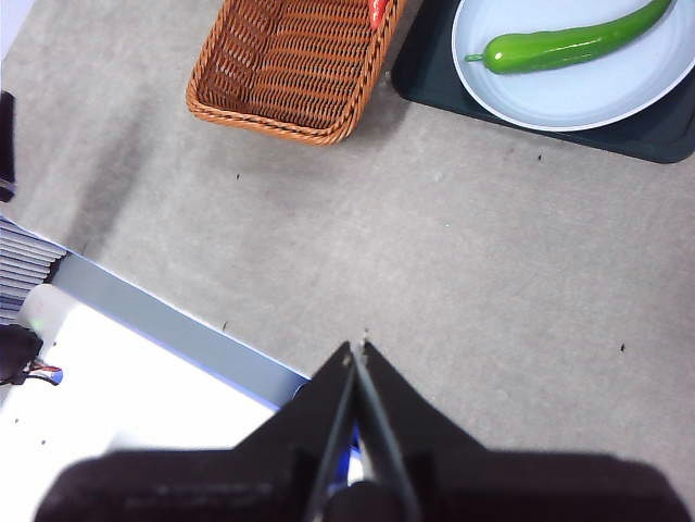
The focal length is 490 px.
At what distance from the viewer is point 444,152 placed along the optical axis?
44.8 cm

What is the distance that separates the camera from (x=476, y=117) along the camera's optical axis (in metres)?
0.45

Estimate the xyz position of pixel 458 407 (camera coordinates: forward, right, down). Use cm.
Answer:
(39.0, 8.2, 11.8)

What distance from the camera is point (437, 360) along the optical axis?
40.5 cm

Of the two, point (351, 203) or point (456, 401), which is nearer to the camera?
point (456, 401)

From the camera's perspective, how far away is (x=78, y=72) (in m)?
0.65

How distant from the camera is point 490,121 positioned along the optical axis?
440 mm

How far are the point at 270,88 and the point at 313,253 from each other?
0.616 ft

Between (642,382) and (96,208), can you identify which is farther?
(96,208)

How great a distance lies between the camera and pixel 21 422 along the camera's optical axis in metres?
0.54

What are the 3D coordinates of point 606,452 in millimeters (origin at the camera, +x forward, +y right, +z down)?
(349, 177, 137)

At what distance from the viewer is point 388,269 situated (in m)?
0.44

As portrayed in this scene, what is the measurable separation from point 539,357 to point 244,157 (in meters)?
0.35

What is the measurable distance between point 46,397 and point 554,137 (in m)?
0.58

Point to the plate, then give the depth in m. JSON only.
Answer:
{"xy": [565, 91], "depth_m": 0.418}

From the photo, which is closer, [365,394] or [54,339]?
[365,394]

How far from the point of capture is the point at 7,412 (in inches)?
21.83

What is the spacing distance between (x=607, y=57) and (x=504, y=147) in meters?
0.11
